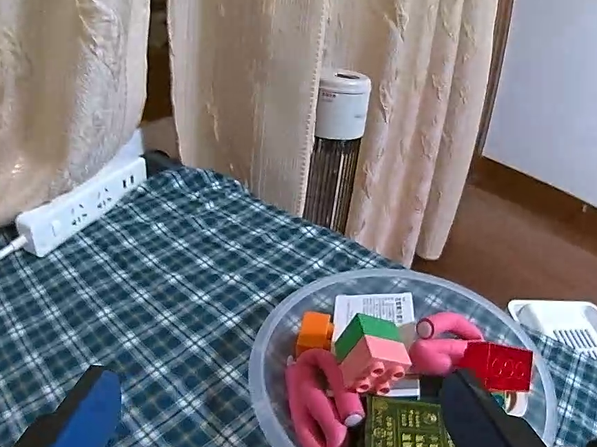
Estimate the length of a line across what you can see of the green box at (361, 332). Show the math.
Physical span ≈ 4.1 cm
Edges: (335, 341), (394, 323)
Apparent span = √((394 − 335)² + (341 − 323)²) = 62 px
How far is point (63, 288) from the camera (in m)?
0.361
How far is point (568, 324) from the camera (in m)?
0.538
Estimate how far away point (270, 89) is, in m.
0.561
